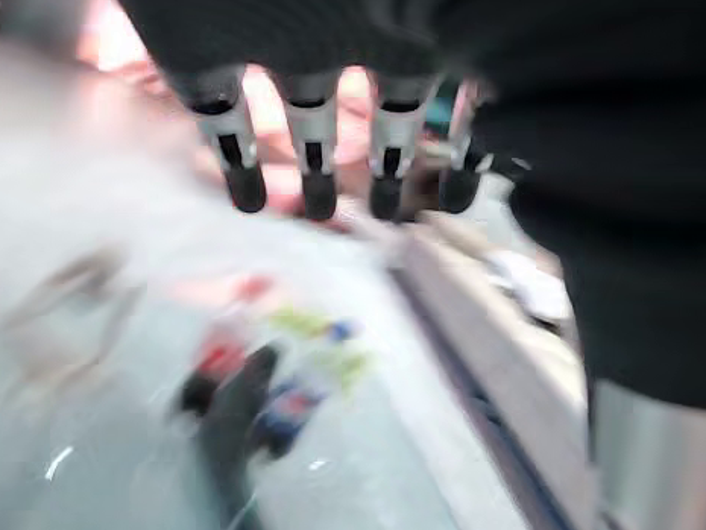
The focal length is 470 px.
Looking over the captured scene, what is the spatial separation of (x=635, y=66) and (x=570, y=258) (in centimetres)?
2.1

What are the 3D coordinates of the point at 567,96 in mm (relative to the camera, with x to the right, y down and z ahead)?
(21, -16, 48)

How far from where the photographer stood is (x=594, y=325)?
0.198 feet

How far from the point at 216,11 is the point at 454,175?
131 millimetres

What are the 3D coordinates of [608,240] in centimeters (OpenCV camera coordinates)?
(2.8, -0.3, 5.3)

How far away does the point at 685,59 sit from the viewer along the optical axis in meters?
0.041

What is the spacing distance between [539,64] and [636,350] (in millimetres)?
37

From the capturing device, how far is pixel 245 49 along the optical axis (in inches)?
2.78

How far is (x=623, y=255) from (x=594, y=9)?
0.081ft

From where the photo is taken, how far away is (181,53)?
0.072 m

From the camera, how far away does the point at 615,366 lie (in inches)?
2.47

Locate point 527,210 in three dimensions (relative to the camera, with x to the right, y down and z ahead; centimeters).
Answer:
(2.1, -0.6, 5.8)

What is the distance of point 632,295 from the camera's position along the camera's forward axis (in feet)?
0.182

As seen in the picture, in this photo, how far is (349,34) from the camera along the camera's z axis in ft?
0.227

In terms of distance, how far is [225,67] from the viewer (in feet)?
0.247

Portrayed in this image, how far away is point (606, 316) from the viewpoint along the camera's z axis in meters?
0.059
